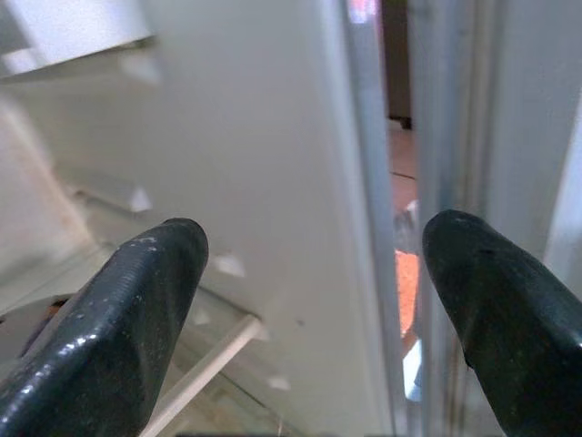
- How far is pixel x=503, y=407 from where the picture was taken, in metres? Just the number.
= 0.069
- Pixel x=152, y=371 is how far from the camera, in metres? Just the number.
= 0.070
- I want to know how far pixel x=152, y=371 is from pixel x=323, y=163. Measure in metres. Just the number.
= 0.102
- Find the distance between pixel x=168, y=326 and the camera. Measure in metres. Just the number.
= 0.076
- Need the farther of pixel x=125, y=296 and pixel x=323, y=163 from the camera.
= pixel x=323, y=163
